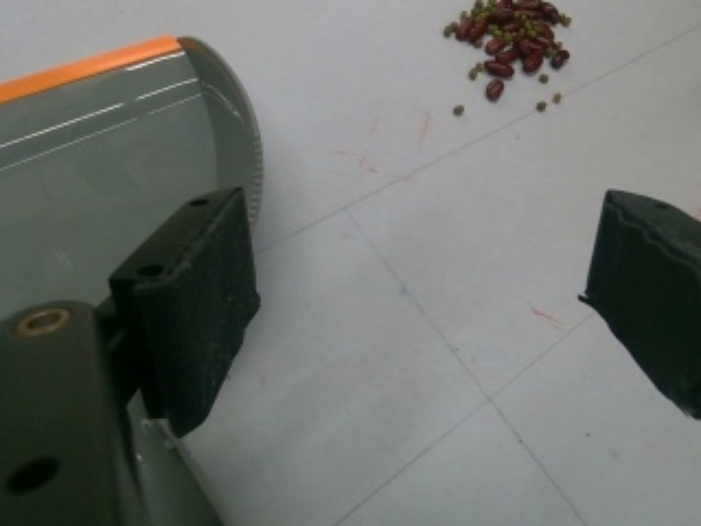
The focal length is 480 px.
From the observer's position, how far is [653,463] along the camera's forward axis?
15.6 cm

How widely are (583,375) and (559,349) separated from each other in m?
0.012

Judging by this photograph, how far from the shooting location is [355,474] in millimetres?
147

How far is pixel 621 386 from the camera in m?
0.167

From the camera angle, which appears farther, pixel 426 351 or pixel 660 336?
pixel 426 351

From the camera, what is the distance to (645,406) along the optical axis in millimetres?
165

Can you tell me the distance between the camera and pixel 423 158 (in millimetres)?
207

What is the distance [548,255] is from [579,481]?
3.37 inches

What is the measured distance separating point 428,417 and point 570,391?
0.178ft

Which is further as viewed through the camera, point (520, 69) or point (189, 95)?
point (520, 69)

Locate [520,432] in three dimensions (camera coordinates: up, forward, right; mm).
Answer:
(-58, 157, 58)

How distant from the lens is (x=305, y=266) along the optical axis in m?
0.178

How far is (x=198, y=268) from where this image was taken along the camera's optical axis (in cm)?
8.4

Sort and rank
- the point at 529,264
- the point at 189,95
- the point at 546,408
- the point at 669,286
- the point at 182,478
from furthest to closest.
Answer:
the point at 189,95 → the point at 529,264 → the point at 546,408 → the point at 182,478 → the point at 669,286

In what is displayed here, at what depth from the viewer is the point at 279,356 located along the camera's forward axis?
0.534 ft

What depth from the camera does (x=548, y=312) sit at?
0.178 m

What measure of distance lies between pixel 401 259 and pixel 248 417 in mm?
78

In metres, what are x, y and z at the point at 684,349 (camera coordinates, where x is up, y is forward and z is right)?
(-0.015, 0.076, 0.057)

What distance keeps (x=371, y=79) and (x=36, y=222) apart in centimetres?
14.9

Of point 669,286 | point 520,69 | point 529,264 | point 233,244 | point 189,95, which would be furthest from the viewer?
point 520,69

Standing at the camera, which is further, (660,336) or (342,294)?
(342,294)

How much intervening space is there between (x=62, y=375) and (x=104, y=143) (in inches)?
6.18

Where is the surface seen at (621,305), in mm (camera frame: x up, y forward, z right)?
(-9, 92, 55)
